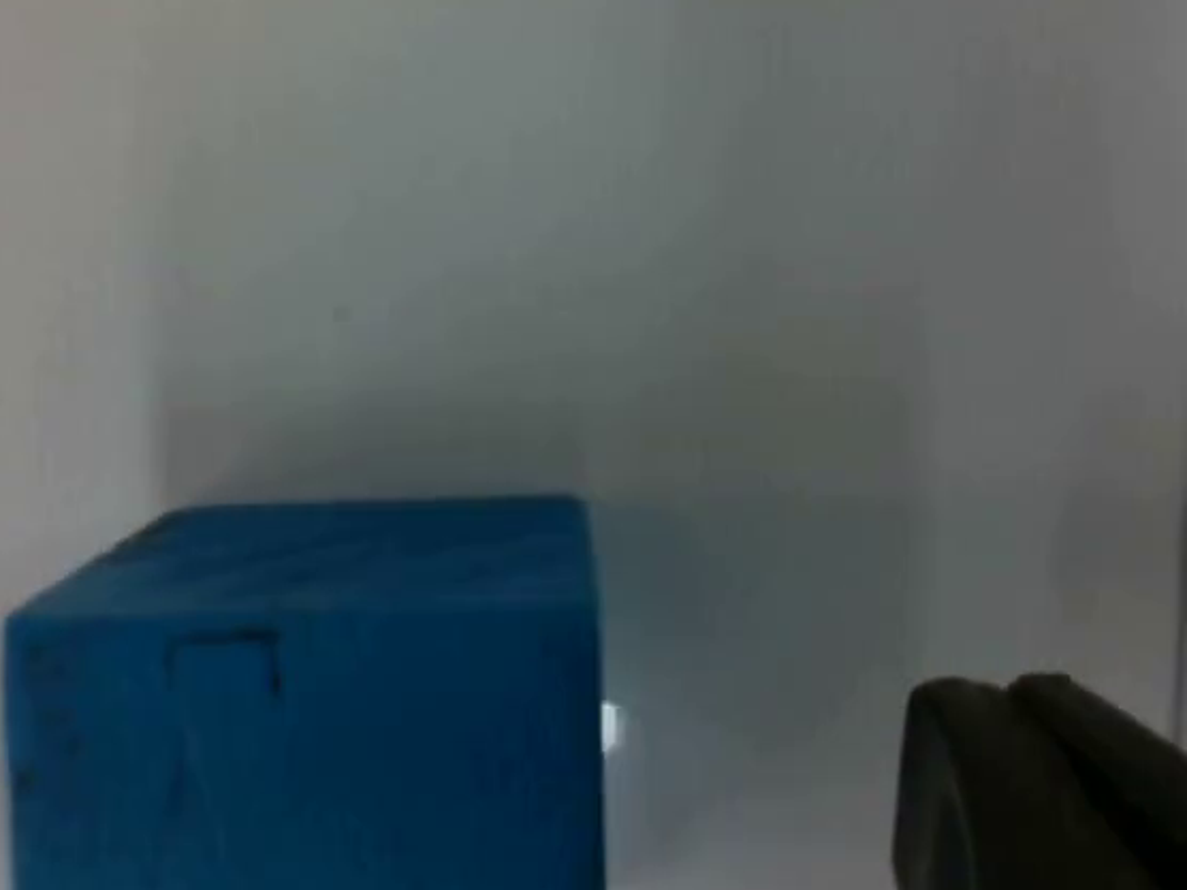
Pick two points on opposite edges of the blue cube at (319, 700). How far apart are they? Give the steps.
Actual span ~ 4.7 cm
Opposite edges: (5, 707), (598, 695)
Apparent span = sqrt((598 - 5)**2 + (707 - 695)**2) = 593 px
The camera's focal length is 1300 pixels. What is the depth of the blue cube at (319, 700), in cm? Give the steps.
Distance from the camera = focal length * actual span / apparent span = 1300 * 4.7 / 593 = 10.3 cm
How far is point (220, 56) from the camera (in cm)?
14.9
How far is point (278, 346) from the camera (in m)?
0.152
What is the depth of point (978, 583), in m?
0.149
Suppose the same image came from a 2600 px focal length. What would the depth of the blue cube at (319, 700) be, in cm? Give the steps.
Distance from the camera = focal length * actual span / apparent span = 2600 * 4.7 / 593 = 20.6 cm
